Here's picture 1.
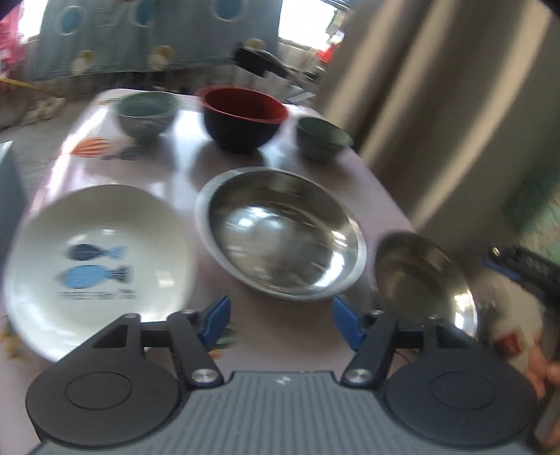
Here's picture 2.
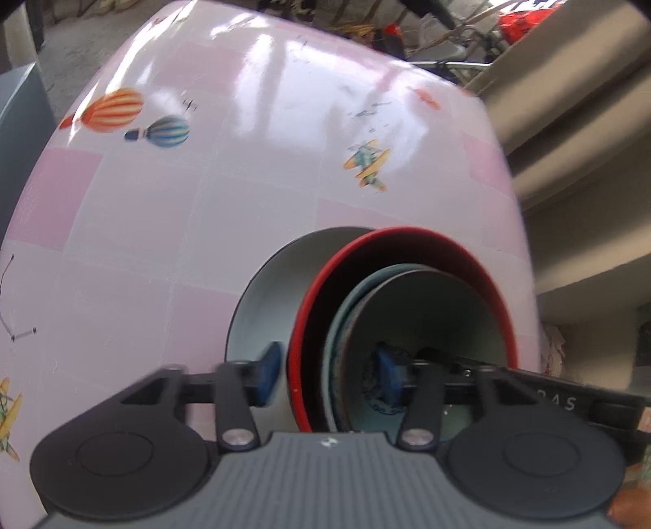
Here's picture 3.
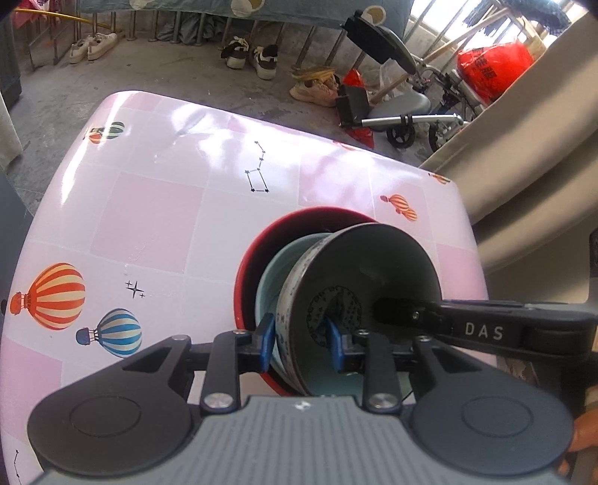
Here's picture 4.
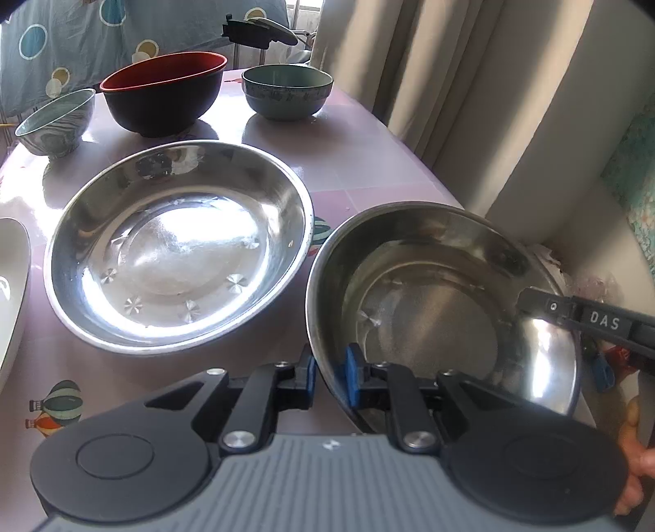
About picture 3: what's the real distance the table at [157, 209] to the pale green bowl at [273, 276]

Roughly 16 cm.

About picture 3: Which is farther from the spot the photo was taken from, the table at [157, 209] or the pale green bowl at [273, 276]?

The table.

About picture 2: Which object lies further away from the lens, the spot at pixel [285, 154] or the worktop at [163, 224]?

The spot at pixel [285, 154].

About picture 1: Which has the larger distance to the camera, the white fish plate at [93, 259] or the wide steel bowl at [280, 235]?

The wide steel bowl.

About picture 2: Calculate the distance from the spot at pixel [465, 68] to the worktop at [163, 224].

Roughly 94 cm.

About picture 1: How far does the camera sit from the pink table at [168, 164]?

Roughly 34 cm.

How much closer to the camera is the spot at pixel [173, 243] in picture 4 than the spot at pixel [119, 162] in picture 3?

5 cm.

